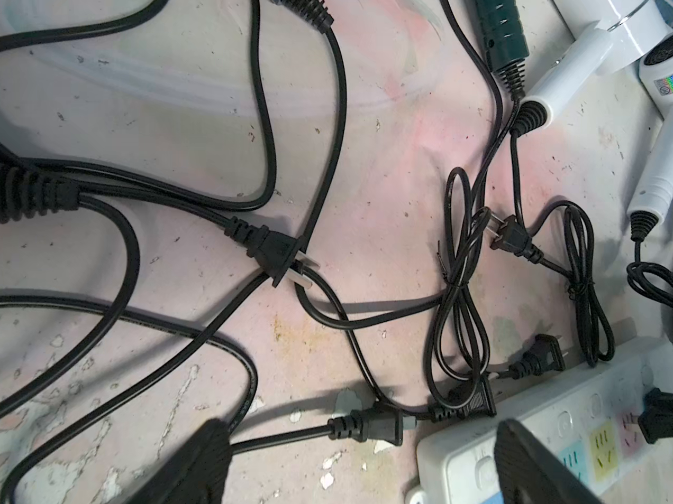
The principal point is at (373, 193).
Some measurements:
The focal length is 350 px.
Suppose the camera sits at the origin with axes x right, y down, z forward. Where, in inches, is the white power strip?
=> (6.2, 5.3, 10.4)
What is the position of the plug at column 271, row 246 expressed in the camera frame? Axes: x right, y down, z forward. Answer in inches.
=> (-1.9, 0.5, 7.3)
